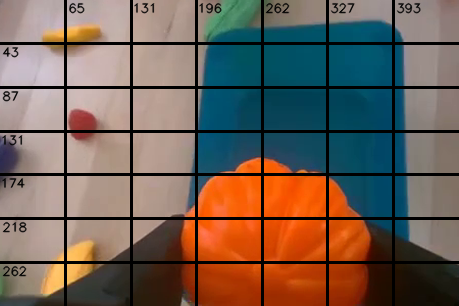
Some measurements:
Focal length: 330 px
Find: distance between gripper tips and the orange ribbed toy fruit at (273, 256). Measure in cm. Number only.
2.6

